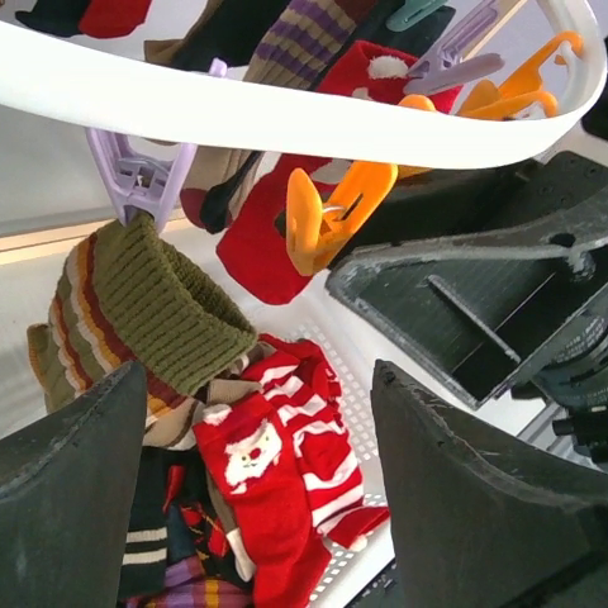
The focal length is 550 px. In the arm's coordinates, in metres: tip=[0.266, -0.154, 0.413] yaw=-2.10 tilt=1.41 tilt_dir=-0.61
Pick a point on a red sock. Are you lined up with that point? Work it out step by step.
Red sock: at (364, 76)
Going straight down, the gripper lands at: (54, 536)
Gap right in the picture ≈ 0.051 m
Gap up in the picture ≈ 0.147 m
Picture right, in the arm's axes = (cos(yaw), sin(yaw)) = (cos(-2.10), sin(-2.10)) = (-0.505, -0.863)
Picture up, in the arm's axes = (-sin(yaw), cos(yaw)) = (0.863, -0.505)
Move = gap right * picture right + gap up * picture up = 0.051 * (-0.505, -0.863) + 0.147 * (0.863, -0.505) = (0.101, -0.118) m
New position = tip + move = (0.266, -0.154) + (0.101, -0.118) = (0.367, -0.272) m
Distance to move = sqrt(0.101^2 + (-0.118)^2) = 0.155 m
Lined up (within 0.02 m)? 0.155 >= 0.02, so no
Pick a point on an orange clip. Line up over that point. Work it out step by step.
Orange clip: at (319, 227)
Going straight down, the gripper lands at: (54, 536)
Gap right in the picture ≈ 0.020 m
Gap up in the picture ≈ 0.051 m
Picture right, in the arm's axes = (cos(yaw), sin(yaw)) = (cos(-2.10), sin(-2.10)) = (-0.505, -0.863)
Picture up, in the arm's axes = (-sin(yaw), cos(yaw)) = (0.863, -0.505)
Move = gap right * picture right + gap up * picture up = 0.020 * (-0.505, -0.863) + 0.051 * (0.863, -0.505) = (0.034, -0.043) m
New position = tip + move = (0.266, -0.154) + (0.034, -0.043) = (0.300, -0.197) m
Distance to move = sqrt(0.034^2 + (-0.043)^2) = 0.055 m
Lined up before the move (within 0.02 m)? 0.055 >= 0.02, so no
